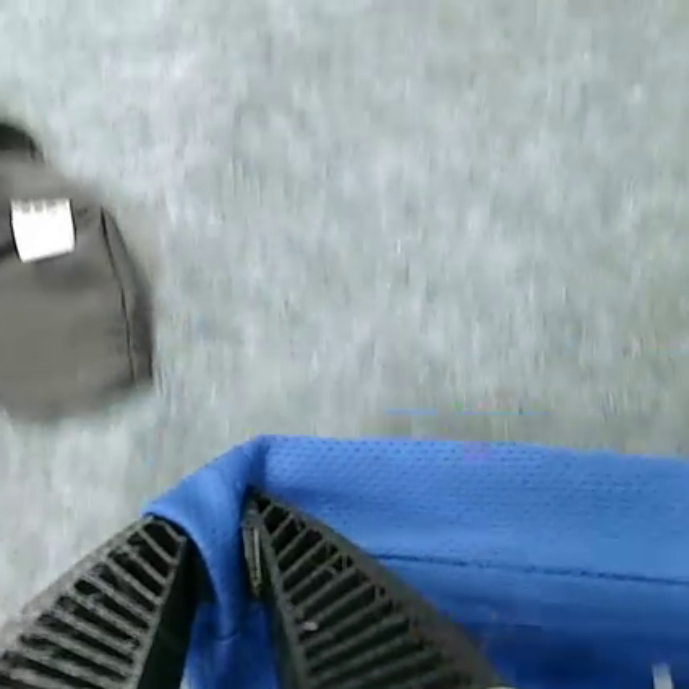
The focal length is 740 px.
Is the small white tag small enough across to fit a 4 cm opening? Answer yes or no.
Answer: Yes
